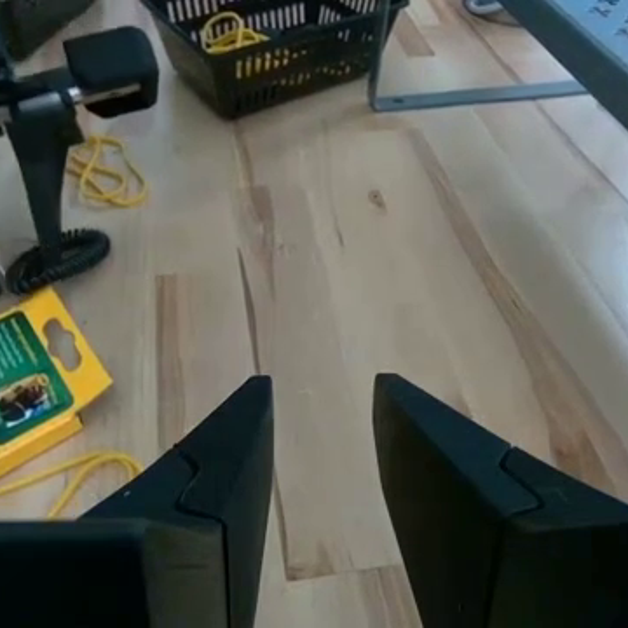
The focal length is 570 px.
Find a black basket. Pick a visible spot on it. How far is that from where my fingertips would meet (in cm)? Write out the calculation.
Where the fingertips would meet: pixel (336, 408), depth: about 10.9 cm
Black basket: pixel (313, 54), depth: about 37.6 cm
Ahead = object depth - fingertip depth = 37.6 - 10.9 = 26.7 cm
Right of the fingertips: about 1.1 cm
Down from the fingertips: about -18.8 cm
Total distance = sqrt(ahead^2 + right^2 + down^2) = sqrt(26.7^2 + 1.1^2 + (-18.8)^2) = 32.7 cm
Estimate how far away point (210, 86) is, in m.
0.366
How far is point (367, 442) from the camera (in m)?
0.231
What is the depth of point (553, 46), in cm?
18.4
